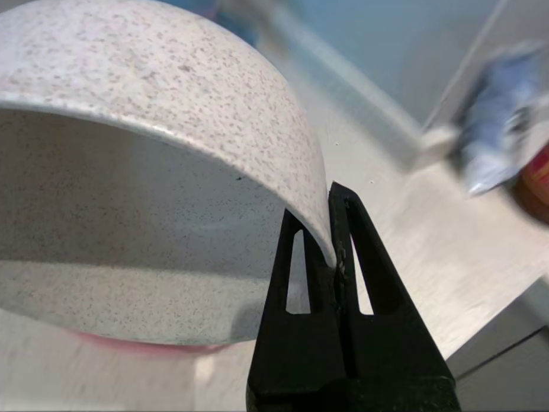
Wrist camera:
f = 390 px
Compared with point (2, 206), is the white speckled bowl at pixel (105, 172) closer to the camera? No
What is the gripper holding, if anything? It is gripping the rim of a white speckled bowl between its black fingers.
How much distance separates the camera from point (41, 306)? Around 16.3cm
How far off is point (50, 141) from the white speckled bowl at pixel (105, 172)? Around 2.7cm
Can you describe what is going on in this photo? A black two-fingered gripper has hold of the edge of a pale, speckled bowl that is tipped on its side above a light-coloured surface. The background is blurry, with a crumpled packet and part of a reddish-brown object on the right.
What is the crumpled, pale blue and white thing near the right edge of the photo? It looks like a plastic packet or bag.
